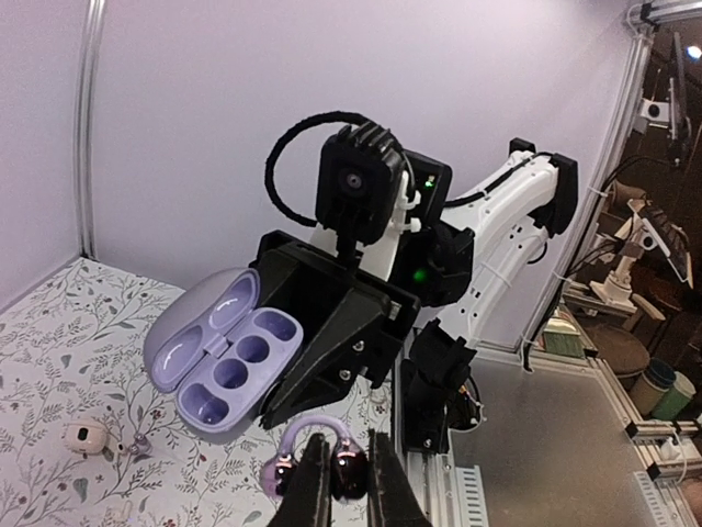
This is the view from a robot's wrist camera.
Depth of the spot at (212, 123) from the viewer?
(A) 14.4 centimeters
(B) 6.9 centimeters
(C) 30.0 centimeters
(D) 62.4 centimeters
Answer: (D) 62.4 centimeters
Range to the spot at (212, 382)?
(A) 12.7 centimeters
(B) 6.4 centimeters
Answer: (A) 12.7 centimeters
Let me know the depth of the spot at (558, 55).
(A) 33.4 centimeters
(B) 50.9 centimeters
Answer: (B) 50.9 centimeters
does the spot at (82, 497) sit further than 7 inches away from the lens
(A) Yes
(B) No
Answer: (A) Yes
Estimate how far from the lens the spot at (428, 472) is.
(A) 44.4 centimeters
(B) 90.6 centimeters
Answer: (A) 44.4 centimeters
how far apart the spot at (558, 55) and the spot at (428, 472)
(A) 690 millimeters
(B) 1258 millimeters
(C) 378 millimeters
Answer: (A) 690 millimeters
